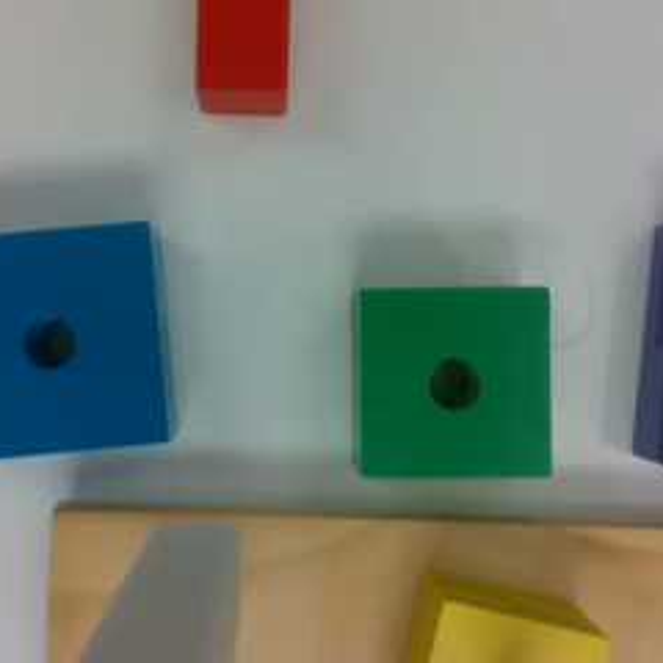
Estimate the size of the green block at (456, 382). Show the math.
Real size: about 5.9 cm
Edge pixels: (357, 382), (548, 382)
Size in pixels = 548 - 357 = 191 px
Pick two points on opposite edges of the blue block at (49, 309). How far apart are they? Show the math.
Real size: about 6.8 cm
Edge pixels: (42, 233), (63, 450)
Size in pixels = sqrt((63 - 42)^2 + (450 - 233)^2) = 218 px
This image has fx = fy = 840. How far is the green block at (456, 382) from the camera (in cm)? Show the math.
Distance from the camera = focal length * real size / size in pixels = 840 * 5.9 / 191 = 25.9 cm
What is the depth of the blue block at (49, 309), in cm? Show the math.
Distance from the camera = focal length * real size / size in pixels = 840 * 6.8 / 218 = 26.2 cm
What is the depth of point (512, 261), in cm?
29.6
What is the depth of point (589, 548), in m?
0.280
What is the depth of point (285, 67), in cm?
26.9
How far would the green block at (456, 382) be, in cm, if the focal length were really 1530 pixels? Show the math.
Distance from the camera = focal length * real size / size in pixels = 1530 * 5.9 / 191 = 47.3 cm
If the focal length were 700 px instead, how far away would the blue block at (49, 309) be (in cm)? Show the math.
Distance from the camera = focal length * real size / size in pixels = 700 * 6.8 / 218 = 21.8 cm
